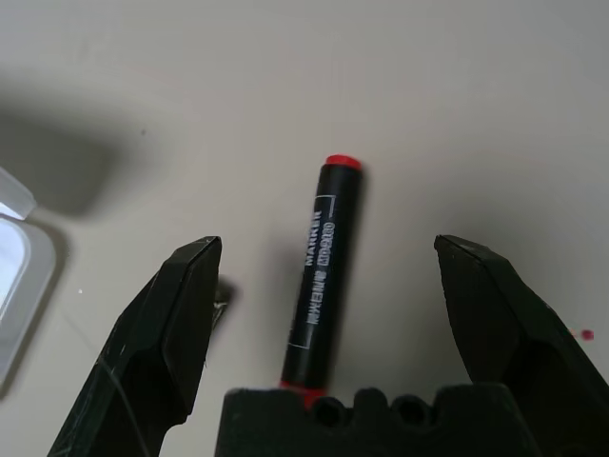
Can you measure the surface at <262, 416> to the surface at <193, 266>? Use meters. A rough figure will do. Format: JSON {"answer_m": 0.05}
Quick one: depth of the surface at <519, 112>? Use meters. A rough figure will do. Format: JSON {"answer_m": 0.16}
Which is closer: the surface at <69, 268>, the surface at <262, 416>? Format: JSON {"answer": "surface at <262, 416>"}
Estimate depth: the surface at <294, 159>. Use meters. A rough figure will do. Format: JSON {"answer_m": 0.16}
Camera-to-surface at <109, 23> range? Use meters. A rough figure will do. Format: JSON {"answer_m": 0.19}
